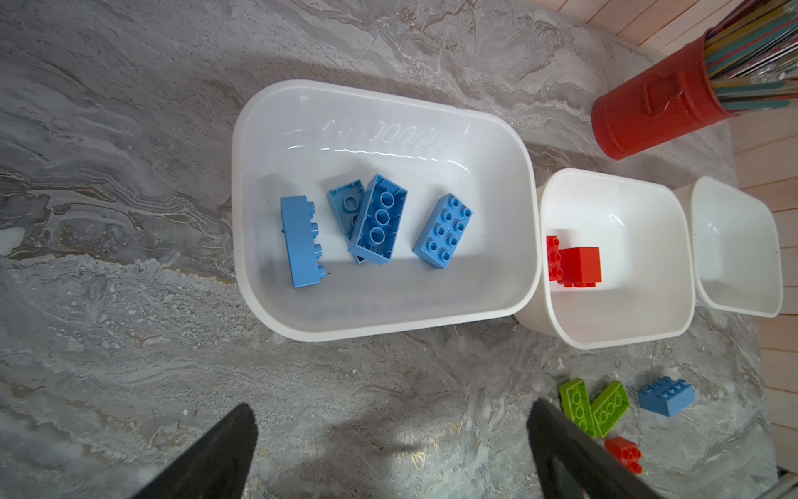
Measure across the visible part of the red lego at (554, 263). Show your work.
Real size: about 4.6 cm
Edges: (552, 236), (556, 280)
Size in the image = sqrt((556 - 552)^2 + (280 - 236)^2) = 44 px
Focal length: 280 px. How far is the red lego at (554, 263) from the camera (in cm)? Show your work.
Distance = focal length * real size / size in the image = 280 * 4.6 / 44 = 29.3 cm
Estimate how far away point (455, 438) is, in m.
0.272
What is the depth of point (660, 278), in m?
0.350
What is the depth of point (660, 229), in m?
0.346
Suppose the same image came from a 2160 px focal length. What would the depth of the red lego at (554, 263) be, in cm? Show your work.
Distance = focal length * real size / size in the image = 2160 * 4.6 / 44 = 225.8 cm
